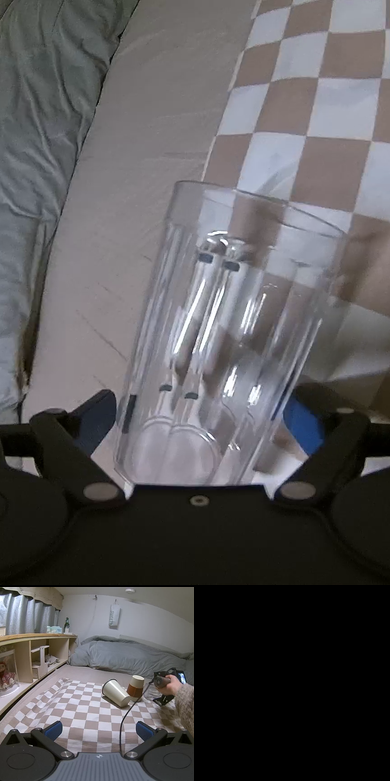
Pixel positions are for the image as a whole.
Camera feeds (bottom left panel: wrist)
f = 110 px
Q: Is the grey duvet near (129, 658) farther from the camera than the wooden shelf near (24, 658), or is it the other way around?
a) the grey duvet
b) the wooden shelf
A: a)
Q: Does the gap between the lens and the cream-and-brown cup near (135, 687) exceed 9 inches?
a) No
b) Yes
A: b)
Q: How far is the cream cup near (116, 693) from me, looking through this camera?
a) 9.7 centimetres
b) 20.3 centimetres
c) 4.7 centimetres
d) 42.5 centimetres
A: d)
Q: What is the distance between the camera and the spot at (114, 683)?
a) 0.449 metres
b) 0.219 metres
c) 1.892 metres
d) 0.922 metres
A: a)
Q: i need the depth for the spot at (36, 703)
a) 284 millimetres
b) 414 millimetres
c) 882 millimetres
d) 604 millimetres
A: b)
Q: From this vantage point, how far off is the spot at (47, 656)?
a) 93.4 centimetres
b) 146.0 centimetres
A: a)
